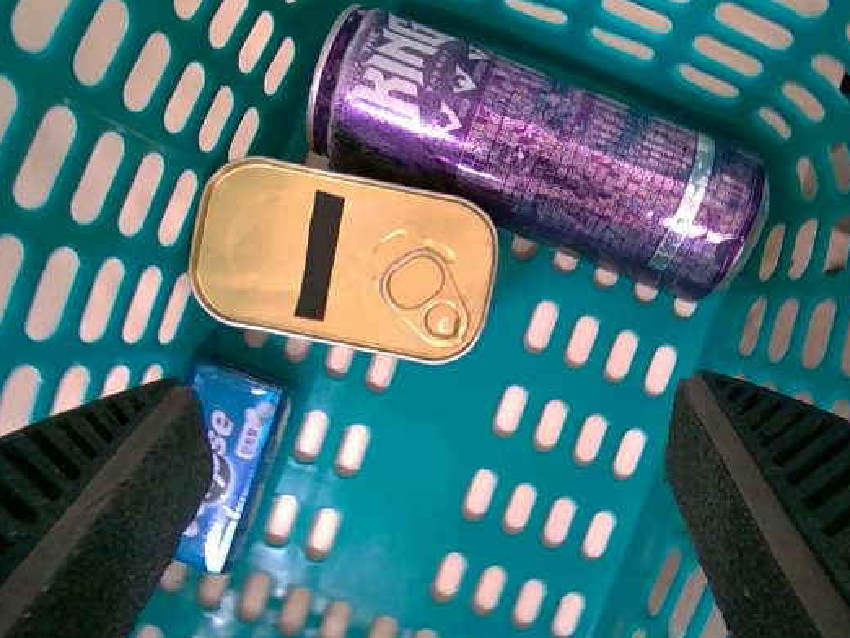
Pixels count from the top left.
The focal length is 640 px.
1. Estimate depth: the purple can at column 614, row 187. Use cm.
The purple can at column 614, row 187 sits about 20.7 cm away.
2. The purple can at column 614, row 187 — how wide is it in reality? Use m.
It measures about 0.051 m.
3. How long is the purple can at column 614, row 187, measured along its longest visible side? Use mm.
It's 151 mm long.
